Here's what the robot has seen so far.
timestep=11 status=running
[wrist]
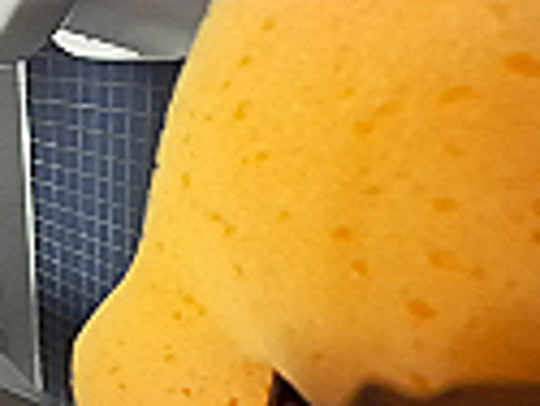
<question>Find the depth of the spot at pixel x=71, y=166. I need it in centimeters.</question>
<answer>85.4 cm</answer>
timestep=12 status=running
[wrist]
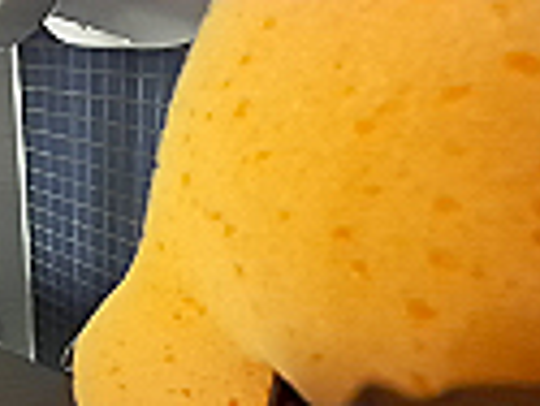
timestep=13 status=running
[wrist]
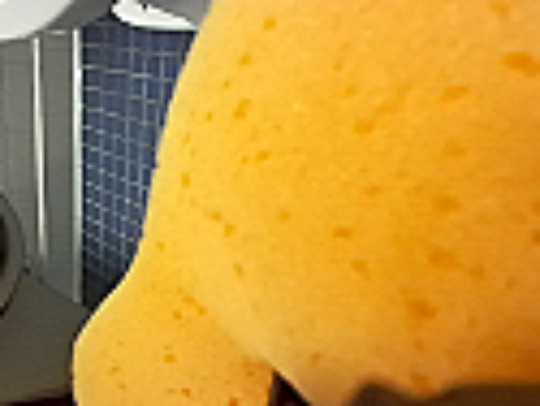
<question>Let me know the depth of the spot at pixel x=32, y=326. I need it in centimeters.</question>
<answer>20.7 cm</answer>
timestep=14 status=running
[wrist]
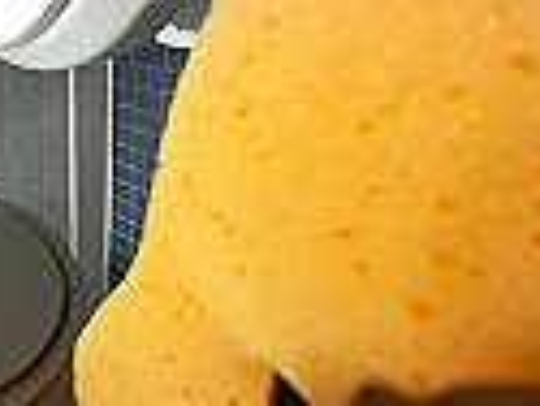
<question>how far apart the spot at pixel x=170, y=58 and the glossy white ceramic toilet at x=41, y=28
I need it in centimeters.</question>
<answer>51.4 cm</answer>
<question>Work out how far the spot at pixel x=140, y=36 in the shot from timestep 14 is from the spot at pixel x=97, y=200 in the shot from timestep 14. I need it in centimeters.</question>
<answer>77.1 cm</answer>
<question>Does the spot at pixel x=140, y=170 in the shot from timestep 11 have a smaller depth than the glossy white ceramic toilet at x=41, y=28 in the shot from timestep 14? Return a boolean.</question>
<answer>False</answer>
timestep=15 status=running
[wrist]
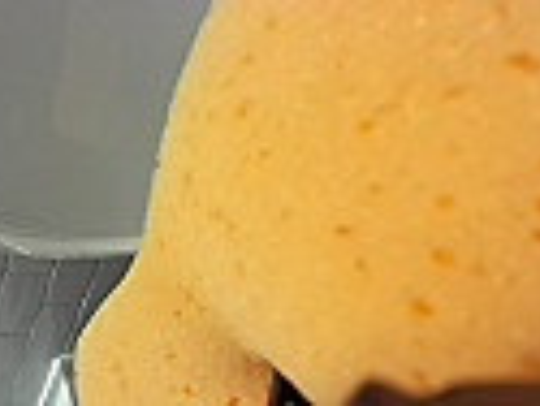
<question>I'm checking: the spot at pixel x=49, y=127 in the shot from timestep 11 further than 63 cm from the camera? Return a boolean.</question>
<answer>True</answer>
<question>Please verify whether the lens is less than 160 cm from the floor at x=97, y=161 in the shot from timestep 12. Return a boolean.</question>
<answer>True</answer>
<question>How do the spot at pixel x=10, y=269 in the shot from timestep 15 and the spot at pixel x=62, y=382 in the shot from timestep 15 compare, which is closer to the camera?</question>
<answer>The spot at pixel x=10, y=269 in the shot from timestep 15</answer>
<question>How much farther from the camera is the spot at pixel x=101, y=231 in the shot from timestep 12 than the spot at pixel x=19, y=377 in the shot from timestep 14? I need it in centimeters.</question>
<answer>68.2 cm</answer>
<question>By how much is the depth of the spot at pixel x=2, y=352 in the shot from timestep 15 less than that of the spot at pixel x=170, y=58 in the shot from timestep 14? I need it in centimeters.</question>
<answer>13.0 cm</answer>
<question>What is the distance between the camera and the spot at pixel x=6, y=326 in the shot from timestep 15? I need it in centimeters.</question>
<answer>66.6 cm</answer>
